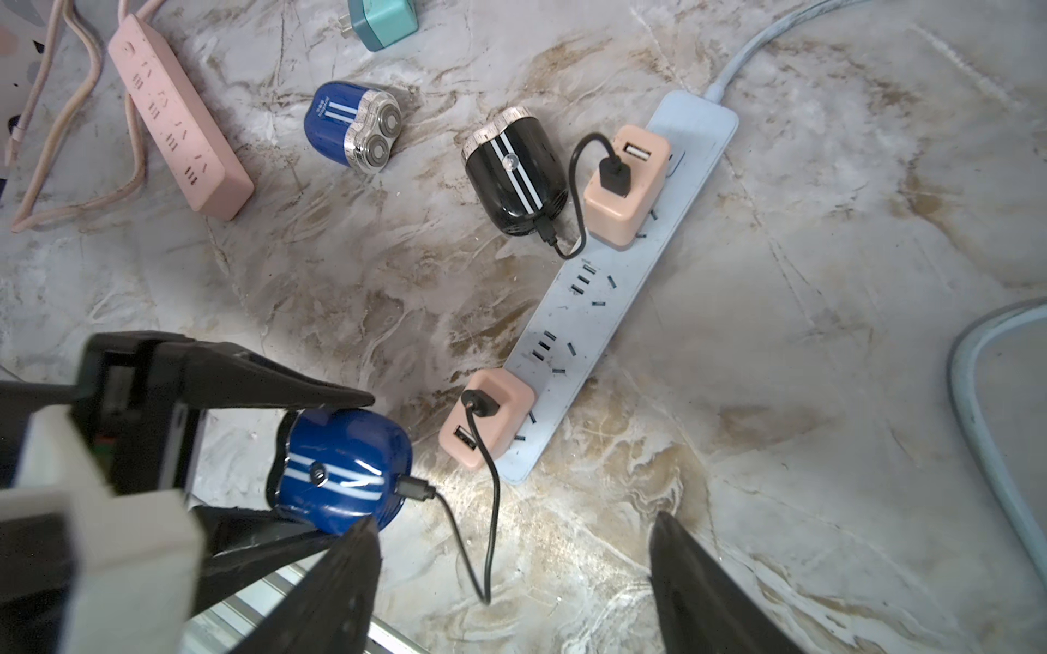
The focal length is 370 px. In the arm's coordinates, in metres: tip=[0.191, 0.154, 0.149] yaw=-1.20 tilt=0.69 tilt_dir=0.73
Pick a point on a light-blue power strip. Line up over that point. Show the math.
Light-blue power strip: at (597, 282)
Going straight down, the gripper lands at: (578, 454)
Offset right in the image ≈ 0.015 m
Offset up in the image ≈ 0.091 m
Image right, in the arm's axes = (cos(yaw), sin(yaw)) = (cos(-1.20), sin(-1.20)) = (0.362, -0.932)
Image up, in the arm's axes = (-sin(yaw), cos(yaw)) = (0.932, 0.362)
Move = offset right · image right + offset up · image up = 0.015 · (0.362, -0.932) + 0.091 · (0.932, 0.362) = (0.090, 0.019) m
New position = tip + move = (0.191, 0.154) + (0.090, 0.019) = (0.281, 0.173) m
Length of the move = √(0.090² + 0.019²) = 0.092 m
Lined up to begin with (within 0.02 m)? 0.092 ≥ 0.02, so no
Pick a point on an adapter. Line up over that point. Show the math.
Adapter: at (616, 212)
Going straight down, the gripper lands at: (578, 454)
Offset right in the image ≈ 0.027 m
Offset up in the image ≈ 0.108 m
Image right, in the arm's axes = (cos(yaw), sin(yaw)) = (cos(-1.20), sin(-1.20)) = (0.362, -0.932)
Image up, in the arm's axes = (-sin(yaw), cos(yaw)) = (0.932, 0.362)
Move = offset right · image right + offset up · image up = 0.027 · (0.362, -0.932) + 0.108 · (0.932, 0.362) = (0.110, 0.014) m
New position = tip + move = (0.191, 0.154) + (0.110, 0.014) = (0.301, 0.168) m
Length of the move = √(0.110² + 0.014²) = 0.111 m
Lined up to begin with (within 0.02 m)? 0.111 ≥ 0.02, so no
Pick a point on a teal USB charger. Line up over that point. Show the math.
Teal USB charger: at (383, 30)
Going straight down, the gripper lands at: (578, 454)
Offset right in the image ≈ -0.144 m
Offset up in the image ≈ 0.294 m
Image right, in the arm's axes = (cos(yaw), sin(yaw)) = (cos(-1.20), sin(-1.20)) = (0.362, -0.932)
Image up, in the arm's axes = (-sin(yaw), cos(yaw)) = (0.932, 0.362)
Move = offset right · image right + offset up · image up = -0.144 · (0.362, -0.932) + 0.294 · (0.932, 0.362) = (0.222, 0.241) m
New position = tip + move = (0.191, 0.154) + (0.222, 0.241) = (0.413, 0.395) m
Length of the move = √(0.222² + 0.241²) = 0.328 m
Lined up to begin with (within 0.02 m)? 0.328 ≥ 0.02, so no
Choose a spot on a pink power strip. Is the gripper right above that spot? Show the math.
Pink power strip: at (209, 171)
Going straight down, the gripper lands at: (578, 454)
Offset right in the image ≈ -0.289 m
Offset up in the image ≈ 0.196 m
Image right, in the arm's axes = (cos(yaw), sin(yaw)) = (cos(-1.20), sin(-1.20)) = (0.362, -0.932)
Image up, in the arm's axes = (-sin(yaw), cos(yaw)) = (0.932, 0.362)
Move = offset right · image right + offset up · image up = -0.289 · (0.362, -0.932) + 0.196 · (0.932, 0.362) = (0.078, 0.340) m
New position = tip + move = (0.191, 0.154) + (0.078, 0.340) = (0.269, 0.494) m
Length of the move = √(0.078² + 0.340²) = 0.349 m
Lined up (within 0.02 m)? 0.349 ≥ 0.02, so no
